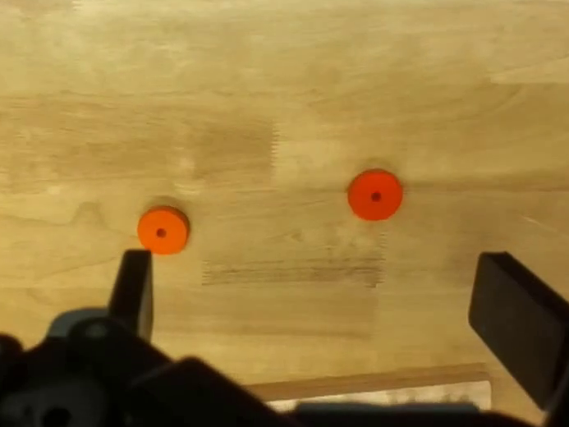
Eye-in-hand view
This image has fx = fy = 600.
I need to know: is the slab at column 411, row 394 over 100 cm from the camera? no
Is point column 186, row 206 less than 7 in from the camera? no
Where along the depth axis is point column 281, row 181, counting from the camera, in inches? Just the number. 17.0
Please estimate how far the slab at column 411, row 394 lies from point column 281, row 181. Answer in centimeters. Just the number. 20.0
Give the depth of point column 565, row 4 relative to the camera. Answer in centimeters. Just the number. 41.0
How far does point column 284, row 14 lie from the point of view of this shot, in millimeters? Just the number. 393
